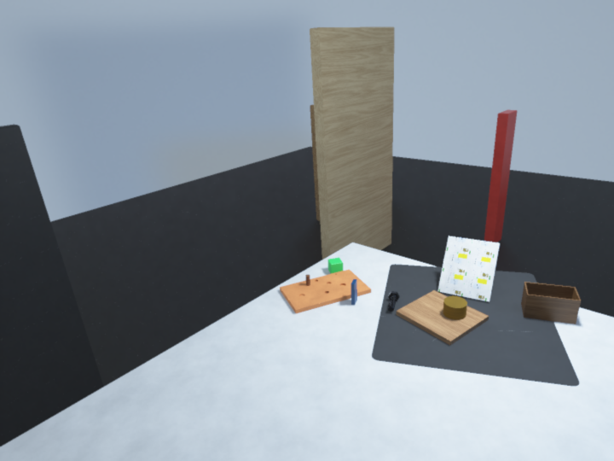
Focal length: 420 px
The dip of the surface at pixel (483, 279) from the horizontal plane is 52 deg.
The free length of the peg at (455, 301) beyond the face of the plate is 3.3 cm.
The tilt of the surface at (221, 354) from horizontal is 0 deg.
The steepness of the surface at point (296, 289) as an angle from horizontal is 0 deg.
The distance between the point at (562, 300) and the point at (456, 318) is 23.2 cm.
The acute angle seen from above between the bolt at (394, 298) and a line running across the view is 72 deg.
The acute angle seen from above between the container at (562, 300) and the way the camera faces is 68 deg.
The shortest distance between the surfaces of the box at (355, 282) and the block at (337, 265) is 14.5 cm.
